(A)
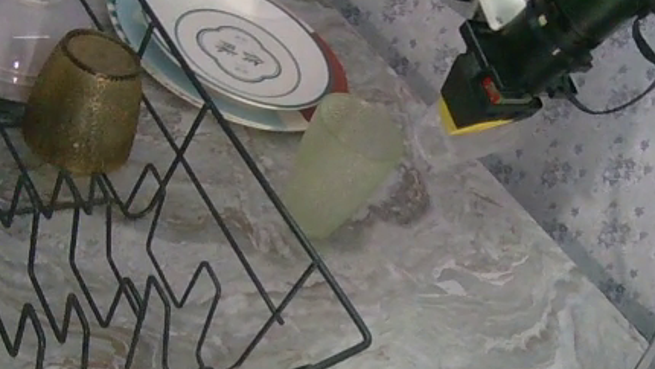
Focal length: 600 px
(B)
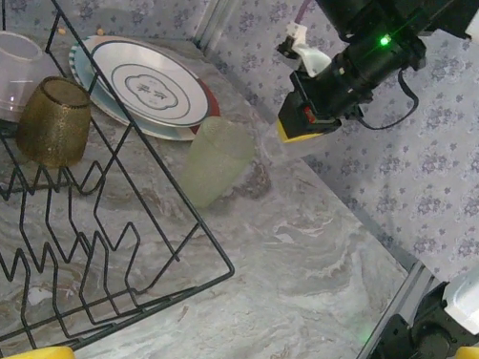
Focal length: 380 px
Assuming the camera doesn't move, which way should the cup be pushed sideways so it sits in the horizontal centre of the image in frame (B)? Right.
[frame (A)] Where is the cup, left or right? Left.
